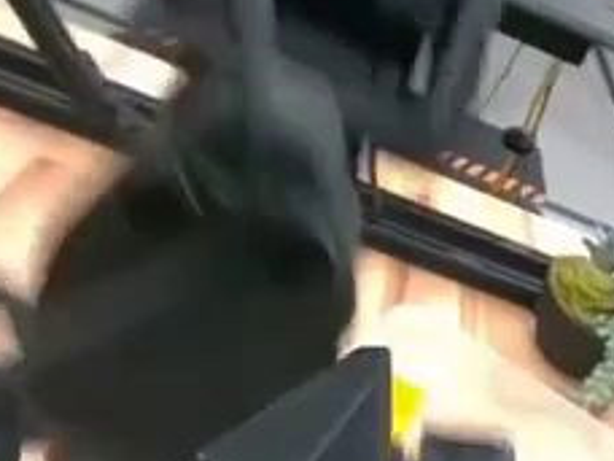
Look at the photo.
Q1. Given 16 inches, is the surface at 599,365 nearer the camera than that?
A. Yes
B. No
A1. B

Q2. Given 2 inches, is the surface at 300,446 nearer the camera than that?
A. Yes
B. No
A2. B

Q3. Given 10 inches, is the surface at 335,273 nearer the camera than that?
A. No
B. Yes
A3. B

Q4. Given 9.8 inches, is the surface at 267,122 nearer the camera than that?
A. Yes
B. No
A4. A

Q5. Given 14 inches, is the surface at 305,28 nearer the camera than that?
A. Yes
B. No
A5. A

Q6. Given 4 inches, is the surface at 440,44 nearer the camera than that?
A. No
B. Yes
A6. A

